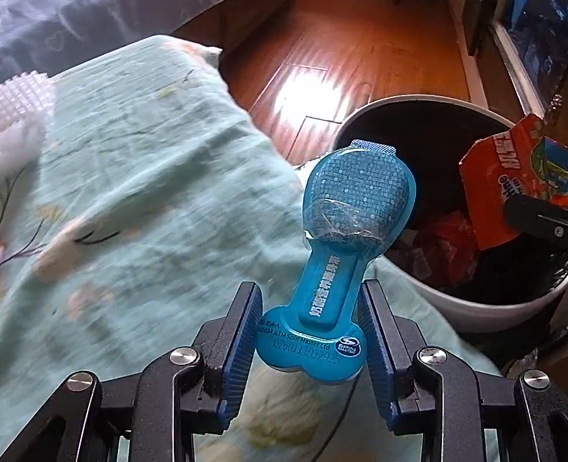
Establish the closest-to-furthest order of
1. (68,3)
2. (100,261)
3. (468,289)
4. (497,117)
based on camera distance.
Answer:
(100,261) → (497,117) → (468,289) → (68,3)

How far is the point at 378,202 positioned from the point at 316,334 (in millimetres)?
53

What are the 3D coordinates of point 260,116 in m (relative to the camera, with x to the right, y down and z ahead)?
(-0.070, -0.332, 1.003)

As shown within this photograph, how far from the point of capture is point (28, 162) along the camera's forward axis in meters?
0.211

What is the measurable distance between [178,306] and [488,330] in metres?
0.167

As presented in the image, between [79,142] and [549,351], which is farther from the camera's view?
[549,351]

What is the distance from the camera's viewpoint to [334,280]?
0.114m

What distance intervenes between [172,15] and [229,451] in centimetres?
86.2

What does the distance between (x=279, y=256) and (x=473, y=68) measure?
1.178m

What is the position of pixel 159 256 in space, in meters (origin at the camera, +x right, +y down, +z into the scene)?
(-0.062, 0.013, 0.169)

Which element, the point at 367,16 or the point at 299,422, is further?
the point at 367,16

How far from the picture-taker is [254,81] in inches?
43.91

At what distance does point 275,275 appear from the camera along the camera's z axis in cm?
15.8

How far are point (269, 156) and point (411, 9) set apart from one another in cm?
194.2

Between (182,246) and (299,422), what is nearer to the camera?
(299,422)

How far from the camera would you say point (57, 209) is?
0.189m

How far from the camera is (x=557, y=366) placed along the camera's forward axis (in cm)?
34.5

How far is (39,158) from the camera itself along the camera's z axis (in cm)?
21.9

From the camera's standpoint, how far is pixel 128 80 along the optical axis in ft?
0.881

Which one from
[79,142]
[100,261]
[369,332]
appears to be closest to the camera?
[369,332]

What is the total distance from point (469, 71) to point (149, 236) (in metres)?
1.318

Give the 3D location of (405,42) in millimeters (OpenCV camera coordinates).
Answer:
(524, -815, 1327)

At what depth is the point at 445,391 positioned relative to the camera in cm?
6.4
